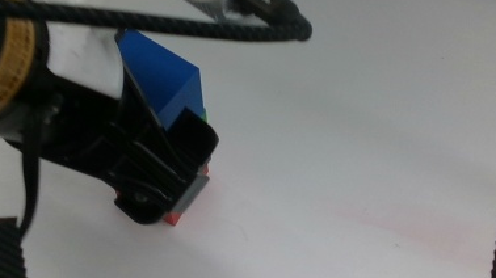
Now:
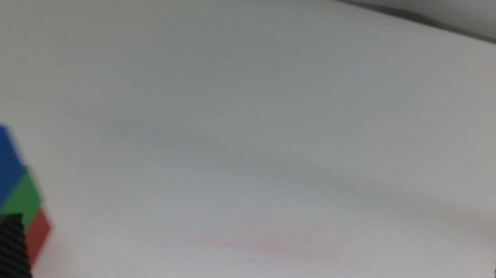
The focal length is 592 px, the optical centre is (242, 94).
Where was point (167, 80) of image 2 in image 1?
[328, 50]
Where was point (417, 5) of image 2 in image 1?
out of view
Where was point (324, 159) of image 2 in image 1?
[482, 156]
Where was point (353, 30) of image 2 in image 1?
out of view
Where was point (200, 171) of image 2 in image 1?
[351, 145]
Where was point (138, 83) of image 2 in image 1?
[300, 49]
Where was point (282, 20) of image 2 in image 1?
[454, 6]
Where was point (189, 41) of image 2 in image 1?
[355, 14]
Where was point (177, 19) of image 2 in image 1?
out of view
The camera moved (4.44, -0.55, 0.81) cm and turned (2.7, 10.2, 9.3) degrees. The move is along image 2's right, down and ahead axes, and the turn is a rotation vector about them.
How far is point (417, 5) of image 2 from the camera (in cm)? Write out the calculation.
Same point in image 1: out of view, so can't triangulate
Depth by eye ~ 61.1 cm
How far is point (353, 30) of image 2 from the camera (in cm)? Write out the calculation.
Same point in image 1: out of view, so can't triangulate
Depth by eye ~ 58.1 cm
